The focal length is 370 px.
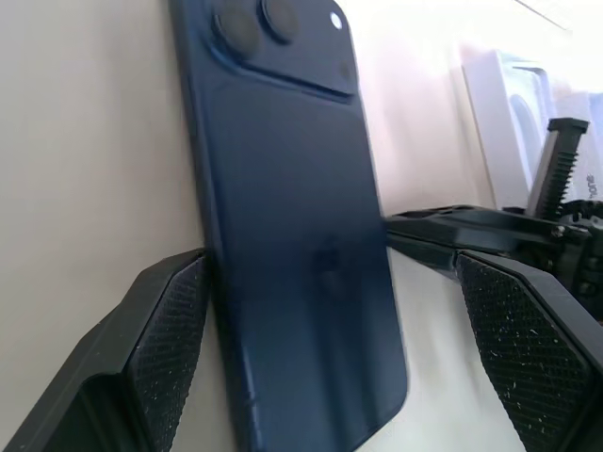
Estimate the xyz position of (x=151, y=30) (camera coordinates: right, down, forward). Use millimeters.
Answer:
(-39, -51, 95)

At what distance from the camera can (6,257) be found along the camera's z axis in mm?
73

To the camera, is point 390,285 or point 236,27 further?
point 390,285

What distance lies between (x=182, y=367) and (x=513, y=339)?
67 millimetres

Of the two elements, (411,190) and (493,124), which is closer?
(411,190)

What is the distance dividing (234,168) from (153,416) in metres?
0.06

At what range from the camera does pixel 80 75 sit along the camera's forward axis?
0.09m

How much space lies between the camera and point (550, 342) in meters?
0.06

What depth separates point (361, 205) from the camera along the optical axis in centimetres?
13.2

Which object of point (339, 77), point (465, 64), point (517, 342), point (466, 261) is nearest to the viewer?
point (517, 342)

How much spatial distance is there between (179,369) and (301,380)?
0.04m

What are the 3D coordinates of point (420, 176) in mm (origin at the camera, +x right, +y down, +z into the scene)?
(57, -25, 180)

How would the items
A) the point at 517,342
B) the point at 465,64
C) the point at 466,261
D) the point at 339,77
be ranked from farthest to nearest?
the point at 465,64 → the point at 339,77 → the point at 466,261 → the point at 517,342

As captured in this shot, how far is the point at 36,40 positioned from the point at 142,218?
45 millimetres

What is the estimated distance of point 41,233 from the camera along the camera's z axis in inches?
3.04

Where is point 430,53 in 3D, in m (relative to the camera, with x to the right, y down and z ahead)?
(0.071, -0.097, 0.204)

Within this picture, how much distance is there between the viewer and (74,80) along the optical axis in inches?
3.33

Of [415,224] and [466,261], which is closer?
[466,261]

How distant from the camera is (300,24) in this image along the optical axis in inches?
4.62

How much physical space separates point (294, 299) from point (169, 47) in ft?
0.25

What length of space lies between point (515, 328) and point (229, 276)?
0.210ft

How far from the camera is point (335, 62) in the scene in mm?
131

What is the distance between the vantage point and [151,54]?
94 millimetres
